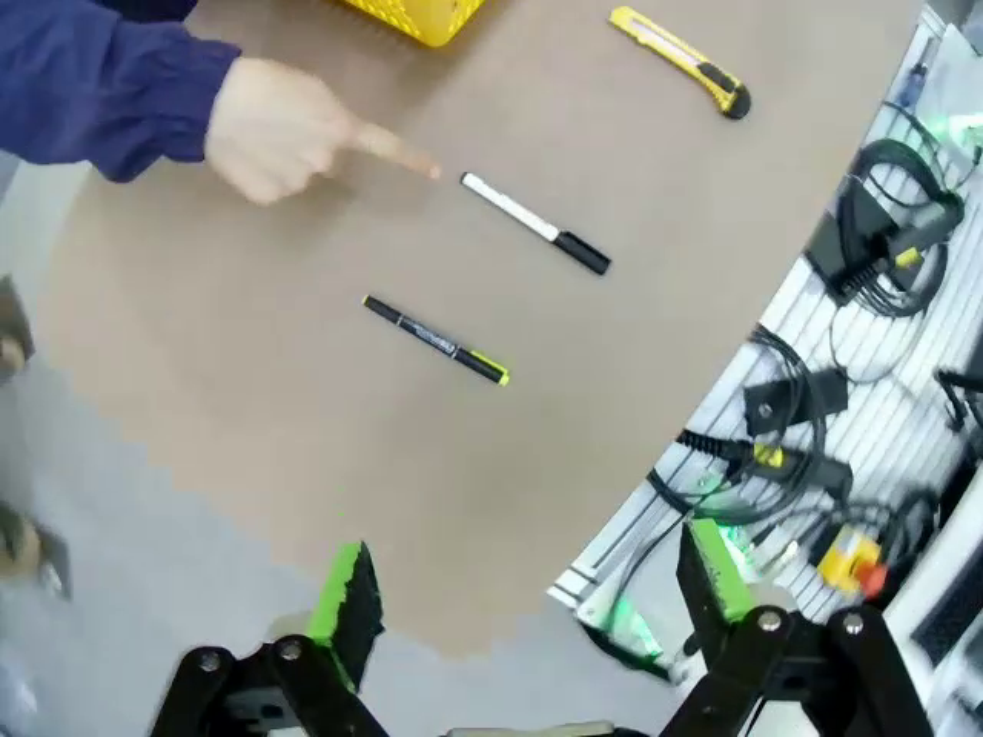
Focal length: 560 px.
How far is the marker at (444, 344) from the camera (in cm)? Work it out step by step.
Actual size ≈ 13.5 cm
Edges: (364, 298), (509, 381)
Size in pixels = √((509 − 364)² + (381 − 298)²) = 167 px
Distance = focal length × actual size / size in pixels = 560 × 13.5 / 167 = 45.3 cm
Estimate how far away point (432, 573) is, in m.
0.485
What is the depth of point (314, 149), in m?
0.299
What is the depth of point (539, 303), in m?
0.447
